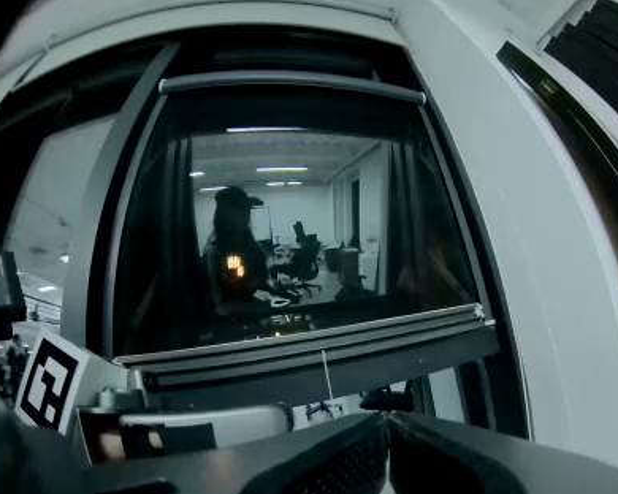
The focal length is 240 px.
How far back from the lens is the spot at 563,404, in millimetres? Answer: 234 mm
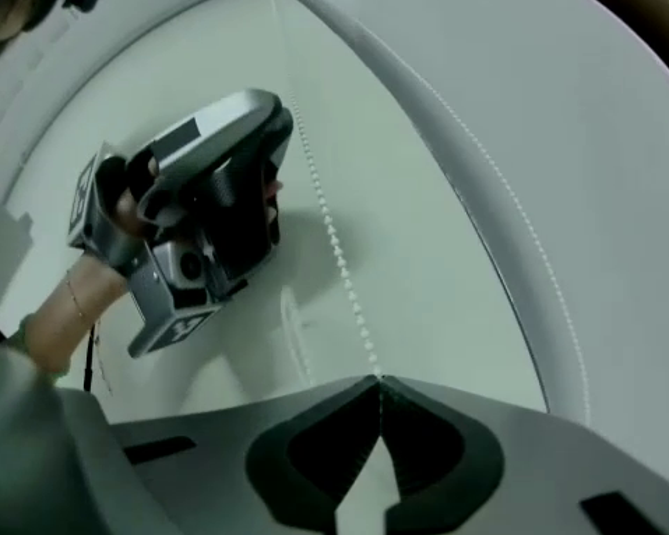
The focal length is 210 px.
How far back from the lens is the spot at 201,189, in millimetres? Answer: 125 mm
